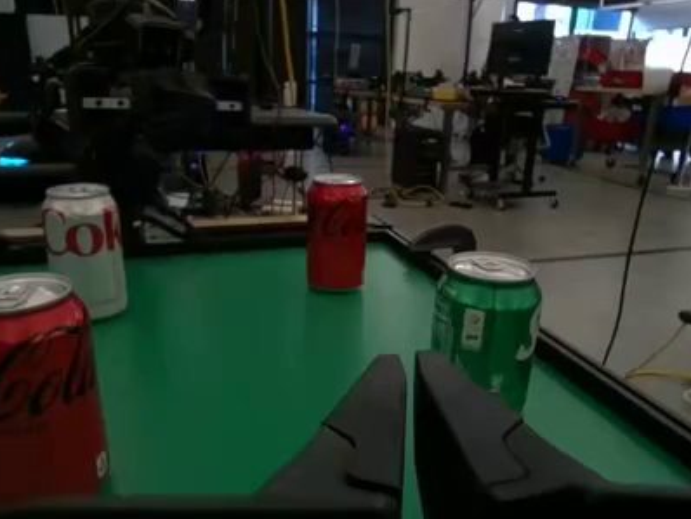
> How far to go forward till I'm level with the green can seen at [490, 294]? Use cm. Use a full sentence.
The along-axis distance from the fingertips to the green can seen at [490, 294] works out to 21.1 centimeters.
> how much to nudge the hand left or right for the green can seen at [490, 294]
Use cm. Use a full sentence.
The horizontal offset in the image from the tool tip to the green can seen at [490, 294] is 7.7 centimeters right.
